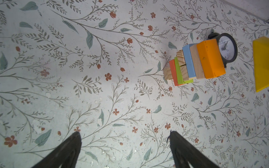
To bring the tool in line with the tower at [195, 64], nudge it right.
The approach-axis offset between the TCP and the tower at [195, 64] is 10.8 centimeters.
